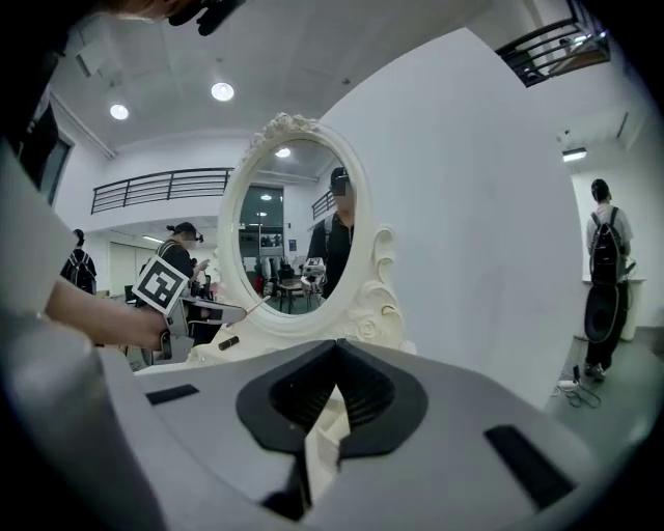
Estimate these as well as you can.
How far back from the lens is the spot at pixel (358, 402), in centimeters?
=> around 7.6 centimeters
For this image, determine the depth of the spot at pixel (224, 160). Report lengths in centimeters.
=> around 316.2 centimeters
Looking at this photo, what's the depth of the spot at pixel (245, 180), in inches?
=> around 19.6 inches
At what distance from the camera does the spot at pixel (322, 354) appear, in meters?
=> around 0.087 meters
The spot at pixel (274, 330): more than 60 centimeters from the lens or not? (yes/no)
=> no
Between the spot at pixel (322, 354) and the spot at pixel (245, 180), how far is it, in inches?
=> around 25.2 inches
